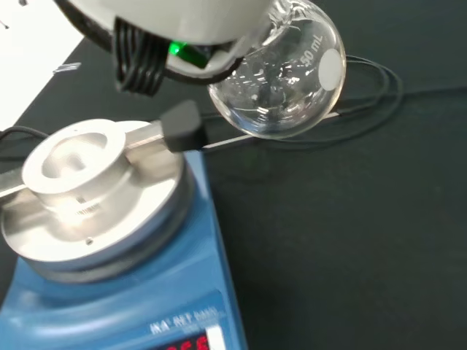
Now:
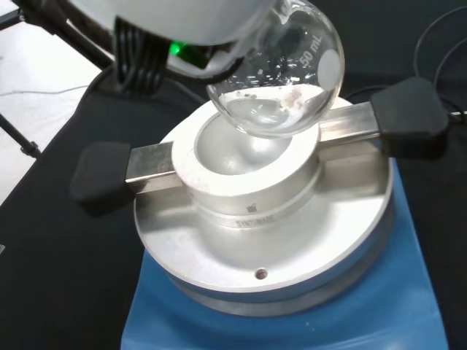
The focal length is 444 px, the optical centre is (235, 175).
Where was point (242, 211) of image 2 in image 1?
[75, 204]
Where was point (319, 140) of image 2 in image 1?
[126, 146]
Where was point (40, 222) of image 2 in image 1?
out of view
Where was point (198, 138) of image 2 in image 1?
[43, 160]
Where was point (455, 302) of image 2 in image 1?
[258, 256]
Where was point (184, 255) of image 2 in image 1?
[36, 244]
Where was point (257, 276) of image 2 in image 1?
[87, 244]
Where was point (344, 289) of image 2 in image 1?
[156, 247]
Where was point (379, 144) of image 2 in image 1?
[166, 144]
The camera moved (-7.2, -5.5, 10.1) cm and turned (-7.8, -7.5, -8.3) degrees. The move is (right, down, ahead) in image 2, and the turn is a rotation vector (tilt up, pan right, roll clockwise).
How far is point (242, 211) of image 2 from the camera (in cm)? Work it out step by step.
In image 1: (75, 204)
Lens distortion: small
Without the rotation = (75, 204) rotated by (7.8, 7.5, 8.3) degrees = (139, 125)
Shift in x = 139 - 242 = -103 px
Pixels from centre = 139 - 235 = -96 px
Depth = (focal length * move right - pixels from centre * move ahead) / shift = (444 * (-7.2) - (-96) * 10.1) / (-103) = (-3196.8 - (-969.6)) / (-103) = -2227.2 / (-103) = 21.6 cm
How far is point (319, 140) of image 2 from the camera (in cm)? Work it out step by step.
In image 1: (126, 146)
Lens distortion: small
Without the rotation = (126, 146) rotated by (7.8, 7.5, 8.3) degrees = (194, 75)
Shift in x = 194 - 319 = -125 px
Pixels from centre = 194 - 235 = -41 px
Depth = (focal length * move right - pixels from centre * move ahead) / shift = (444 * (-7.2) - (-41) * 10.1) / (-125) = (-3196.8 - (-414.1)) / (-125) = -2782.7 / (-125) = 22.3 cm
